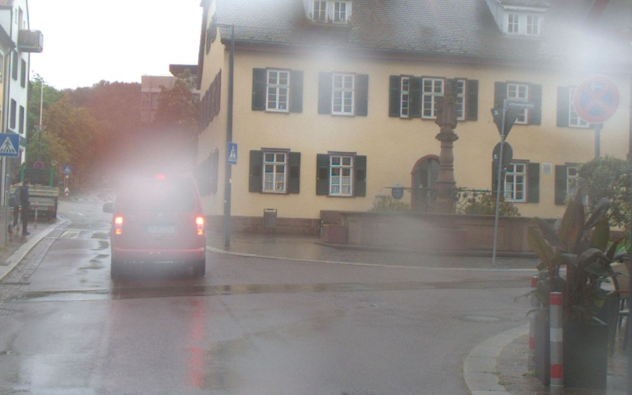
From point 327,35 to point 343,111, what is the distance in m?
2.96

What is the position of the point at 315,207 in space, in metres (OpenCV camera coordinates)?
(-0.04, 0.36, 35.14)

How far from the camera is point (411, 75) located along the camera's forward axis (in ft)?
119

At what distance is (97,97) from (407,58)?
1571 centimetres

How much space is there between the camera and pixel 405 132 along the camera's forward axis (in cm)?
3605

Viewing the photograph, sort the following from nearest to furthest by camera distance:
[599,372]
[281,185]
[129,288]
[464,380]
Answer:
1. [599,372]
2. [464,380]
3. [129,288]
4. [281,185]

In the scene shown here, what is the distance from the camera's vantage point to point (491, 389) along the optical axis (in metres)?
7.17

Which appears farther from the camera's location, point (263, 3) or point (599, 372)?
point (263, 3)

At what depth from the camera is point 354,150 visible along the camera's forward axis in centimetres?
3561

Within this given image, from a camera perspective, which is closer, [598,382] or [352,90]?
[598,382]

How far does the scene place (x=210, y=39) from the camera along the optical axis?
42.3 m

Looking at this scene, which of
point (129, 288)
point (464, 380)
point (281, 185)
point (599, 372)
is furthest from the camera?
point (281, 185)

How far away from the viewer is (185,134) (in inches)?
2004

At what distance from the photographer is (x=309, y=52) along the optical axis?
115 feet

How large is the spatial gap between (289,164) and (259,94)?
2893 millimetres

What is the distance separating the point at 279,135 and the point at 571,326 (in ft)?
93.2

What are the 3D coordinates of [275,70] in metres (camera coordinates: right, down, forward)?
(-1.57, -4.75, 35.05)

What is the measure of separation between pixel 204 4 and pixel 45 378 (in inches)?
1455

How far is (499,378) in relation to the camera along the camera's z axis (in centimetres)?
752

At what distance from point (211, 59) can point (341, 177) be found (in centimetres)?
929

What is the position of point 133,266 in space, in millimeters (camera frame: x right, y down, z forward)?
(-3322, 1201, 16085)

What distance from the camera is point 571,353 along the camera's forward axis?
7257mm

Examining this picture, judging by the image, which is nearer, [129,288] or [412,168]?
[129,288]
